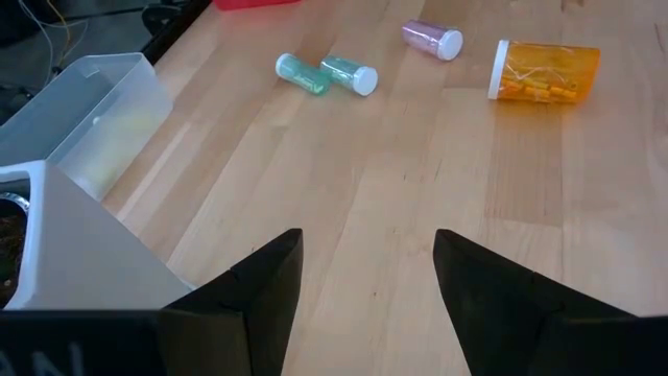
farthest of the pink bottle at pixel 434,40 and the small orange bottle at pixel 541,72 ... pink bottle
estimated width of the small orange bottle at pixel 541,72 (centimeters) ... 4.2
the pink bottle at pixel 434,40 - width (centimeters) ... 2.7
